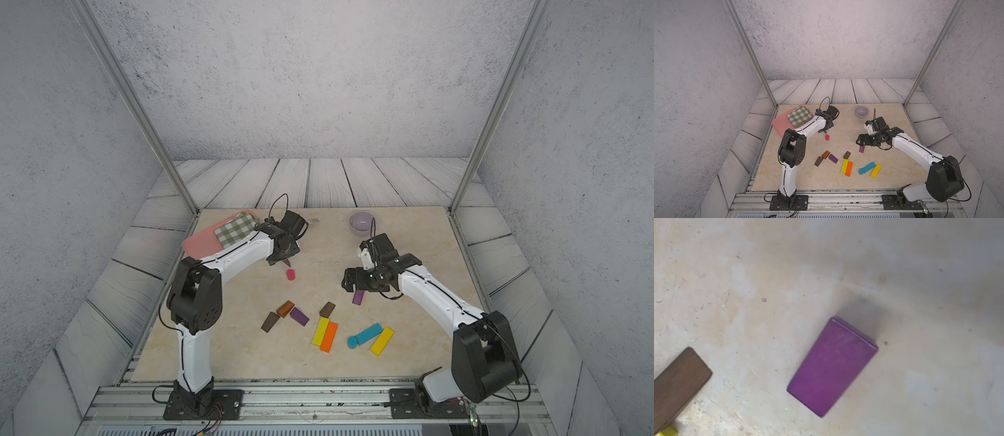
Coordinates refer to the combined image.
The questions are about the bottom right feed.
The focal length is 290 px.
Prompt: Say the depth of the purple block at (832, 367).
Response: Approx. 7.4 in.

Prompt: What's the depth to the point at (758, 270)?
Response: Approx. 7.9 in.

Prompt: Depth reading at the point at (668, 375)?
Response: Approx. 8.0 in.

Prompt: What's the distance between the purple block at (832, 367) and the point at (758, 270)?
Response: Approx. 3.1 in.

